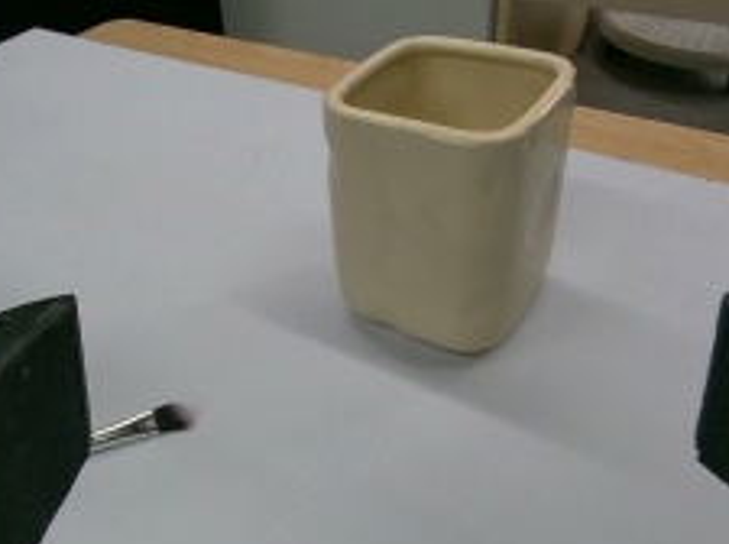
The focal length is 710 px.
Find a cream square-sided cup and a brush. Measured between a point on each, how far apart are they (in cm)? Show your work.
Cream square-sided cup: at (419, 263), depth ≈ 27.7 cm
Brush: at (160, 419), depth ≈ 29.1 cm
Offset in the image plane ≈ 12.3 cm
Depth offset = 29.1 − 27.7 = 1.4 cm
Distance = √(offset in the image plane² + depth offset²) = √(12.3² + 1.4²) = 12.4 cm
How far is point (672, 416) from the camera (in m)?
0.27
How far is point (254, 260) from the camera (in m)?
0.37
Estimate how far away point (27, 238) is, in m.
0.40
